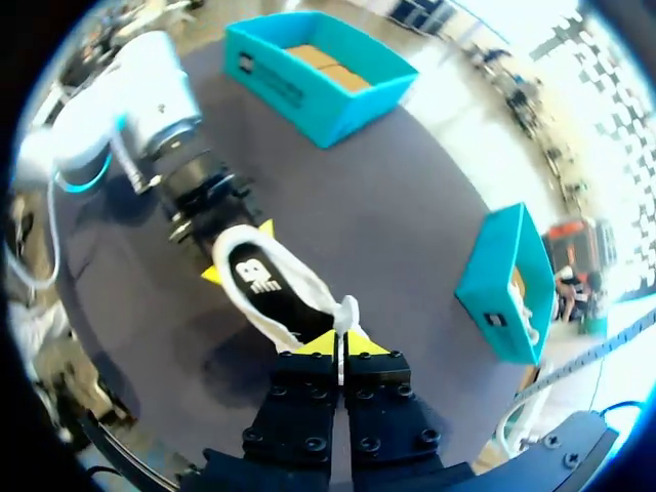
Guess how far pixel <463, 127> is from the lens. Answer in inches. around 61 in
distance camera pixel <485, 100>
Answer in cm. around 119 cm
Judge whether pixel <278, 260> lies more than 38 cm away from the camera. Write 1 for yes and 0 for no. 0
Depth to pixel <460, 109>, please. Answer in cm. around 141 cm
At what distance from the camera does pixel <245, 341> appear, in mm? around 277 mm
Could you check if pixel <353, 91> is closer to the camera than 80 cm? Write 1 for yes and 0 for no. 1
